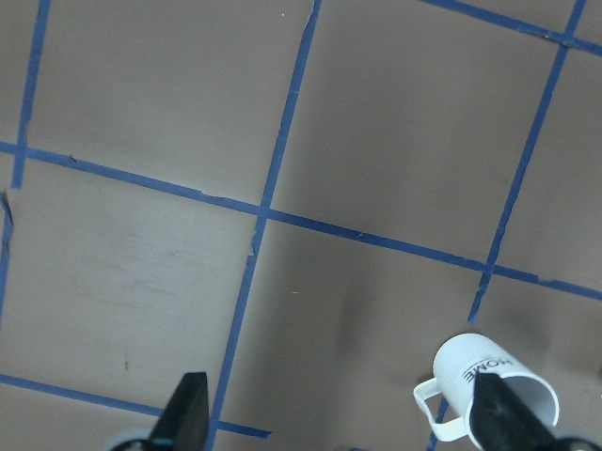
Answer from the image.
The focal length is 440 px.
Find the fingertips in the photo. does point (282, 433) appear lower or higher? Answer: Point (282, 433) is lower in the photo.
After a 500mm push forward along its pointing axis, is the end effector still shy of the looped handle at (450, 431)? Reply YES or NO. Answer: NO
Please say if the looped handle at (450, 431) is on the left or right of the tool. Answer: From what I can see, right.
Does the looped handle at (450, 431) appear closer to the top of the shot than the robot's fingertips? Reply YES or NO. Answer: NO.
